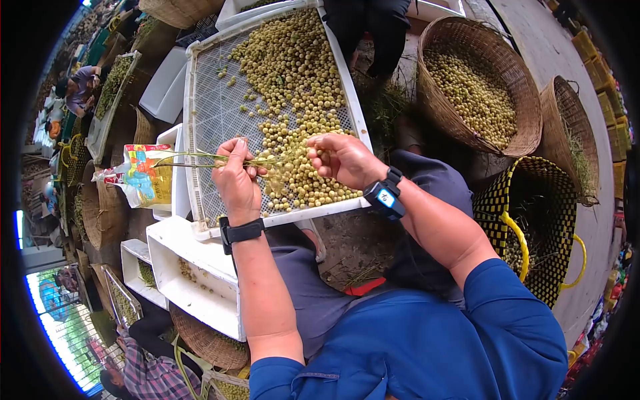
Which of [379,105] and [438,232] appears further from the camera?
[379,105]

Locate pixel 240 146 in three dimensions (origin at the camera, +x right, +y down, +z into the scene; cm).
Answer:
(-14.0, -8.0, 29.8)

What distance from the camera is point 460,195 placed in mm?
349

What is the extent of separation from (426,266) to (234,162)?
425 mm

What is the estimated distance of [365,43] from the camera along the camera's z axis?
2.921 ft

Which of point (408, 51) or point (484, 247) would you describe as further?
point (408, 51)

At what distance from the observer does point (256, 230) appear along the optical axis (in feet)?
0.98

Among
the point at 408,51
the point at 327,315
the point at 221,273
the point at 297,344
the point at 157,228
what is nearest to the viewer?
the point at 297,344

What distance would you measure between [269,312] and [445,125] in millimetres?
733

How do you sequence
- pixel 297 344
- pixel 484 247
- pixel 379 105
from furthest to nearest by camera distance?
pixel 379 105
pixel 297 344
pixel 484 247

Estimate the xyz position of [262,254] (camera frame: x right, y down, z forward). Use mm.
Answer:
(-108, 94, 311)

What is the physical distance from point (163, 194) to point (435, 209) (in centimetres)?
95.3

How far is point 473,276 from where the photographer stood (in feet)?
0.78

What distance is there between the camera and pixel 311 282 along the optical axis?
434 millimetres

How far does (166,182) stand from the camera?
2.274ft

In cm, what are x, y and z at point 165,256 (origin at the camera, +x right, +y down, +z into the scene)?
(-63.8, 23.4, 58.2)

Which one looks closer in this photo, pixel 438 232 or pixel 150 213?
pixel 438 232

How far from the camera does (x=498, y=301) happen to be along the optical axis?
0.553 ft

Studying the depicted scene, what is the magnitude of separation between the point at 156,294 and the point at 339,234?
117.3cm

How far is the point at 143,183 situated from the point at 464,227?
1.04m

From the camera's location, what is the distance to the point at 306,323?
0.38m

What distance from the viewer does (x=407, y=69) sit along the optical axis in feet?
2.76

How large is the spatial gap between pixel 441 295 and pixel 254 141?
0.64 meters
